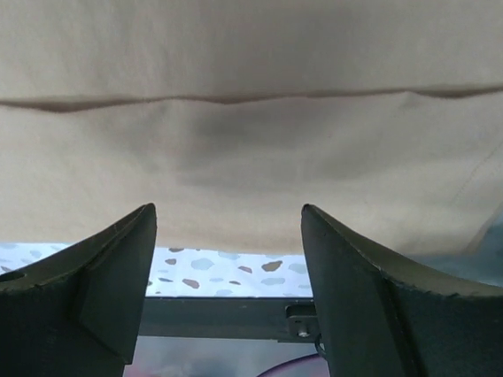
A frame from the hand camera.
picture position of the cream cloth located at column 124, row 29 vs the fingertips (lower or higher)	higher
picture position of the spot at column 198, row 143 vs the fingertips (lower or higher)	higher
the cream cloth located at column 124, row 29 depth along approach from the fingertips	0.024 meters
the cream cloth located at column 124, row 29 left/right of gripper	left
